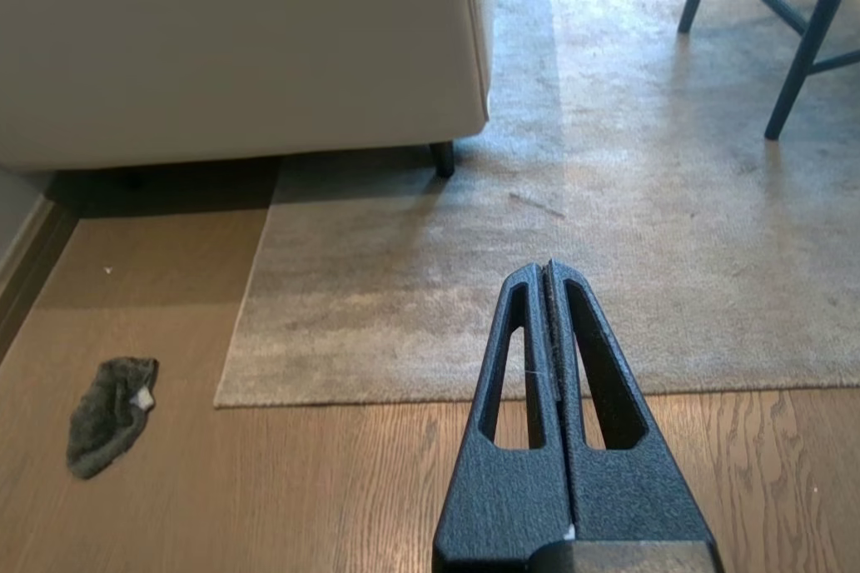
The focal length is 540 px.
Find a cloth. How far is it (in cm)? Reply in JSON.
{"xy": [111, 415], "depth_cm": 80.5}
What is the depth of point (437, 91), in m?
0.786
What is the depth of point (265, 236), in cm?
98.3
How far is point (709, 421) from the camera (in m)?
0.743
